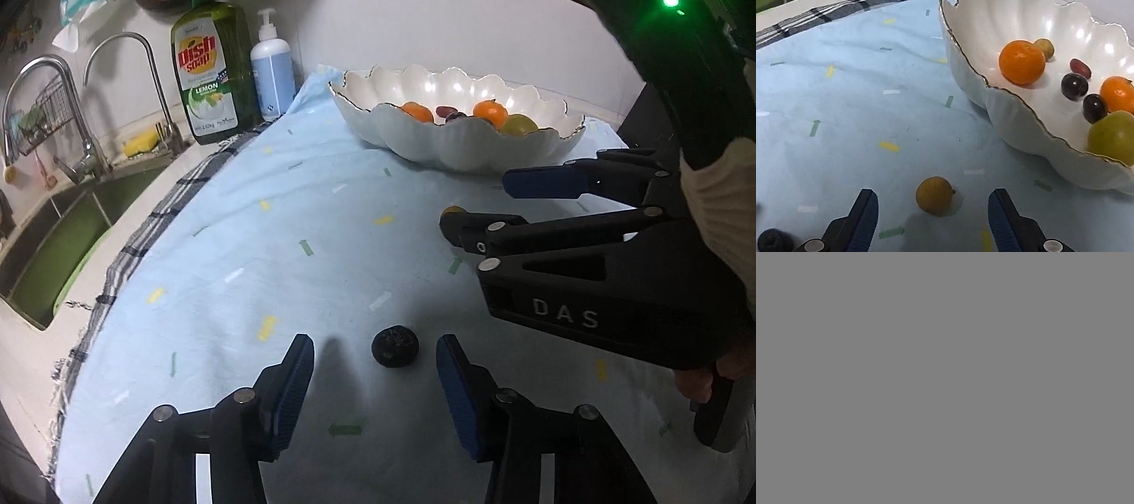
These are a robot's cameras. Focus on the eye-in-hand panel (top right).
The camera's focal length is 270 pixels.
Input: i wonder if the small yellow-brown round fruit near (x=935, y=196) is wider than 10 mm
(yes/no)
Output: Yes.
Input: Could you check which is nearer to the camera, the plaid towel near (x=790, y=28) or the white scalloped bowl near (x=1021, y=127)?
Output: The white scalloped bowl.
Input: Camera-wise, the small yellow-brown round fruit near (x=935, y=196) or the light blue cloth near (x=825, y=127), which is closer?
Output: The small yellow-brown round fruit.
